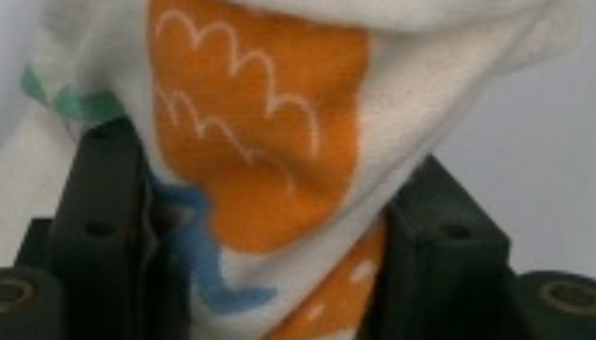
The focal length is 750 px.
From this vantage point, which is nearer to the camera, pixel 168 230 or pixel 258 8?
pixel 258 8

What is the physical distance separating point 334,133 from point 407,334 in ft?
0.082

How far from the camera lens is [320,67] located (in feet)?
0.238

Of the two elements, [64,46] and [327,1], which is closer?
[327,1]

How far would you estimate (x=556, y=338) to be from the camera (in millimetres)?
72

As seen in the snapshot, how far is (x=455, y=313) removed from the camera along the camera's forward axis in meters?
0.084

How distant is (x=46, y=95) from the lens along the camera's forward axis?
0.114 metres

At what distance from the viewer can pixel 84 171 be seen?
9.3 centimetres

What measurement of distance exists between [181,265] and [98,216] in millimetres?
13

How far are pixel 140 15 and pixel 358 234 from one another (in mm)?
37

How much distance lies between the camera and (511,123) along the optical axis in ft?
0.639

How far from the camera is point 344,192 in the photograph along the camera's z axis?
7.8 centimetres

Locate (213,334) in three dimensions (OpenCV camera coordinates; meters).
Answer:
(-0.011, 0.020, 0.092)

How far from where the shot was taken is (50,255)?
0.254ft

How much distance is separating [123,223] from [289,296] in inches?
0.84

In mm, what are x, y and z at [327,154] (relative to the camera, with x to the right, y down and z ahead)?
(3, -2, 76)

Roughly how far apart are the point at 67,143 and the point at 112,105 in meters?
0.019

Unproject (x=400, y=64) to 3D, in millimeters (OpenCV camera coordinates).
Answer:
(9, -10, 74)

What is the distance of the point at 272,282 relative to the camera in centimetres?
8.6

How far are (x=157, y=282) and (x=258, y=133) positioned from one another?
29mm
